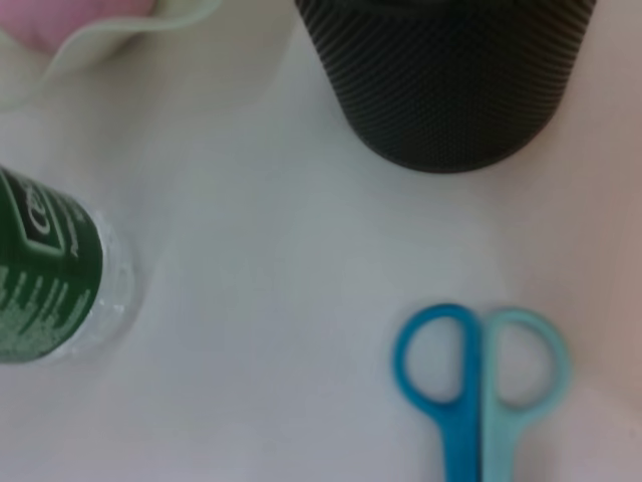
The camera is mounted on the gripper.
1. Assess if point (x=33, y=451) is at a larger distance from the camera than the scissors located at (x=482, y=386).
yes
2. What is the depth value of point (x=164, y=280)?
approximately 22.1 cm
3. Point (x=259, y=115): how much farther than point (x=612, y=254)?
approximately 3.6 cm
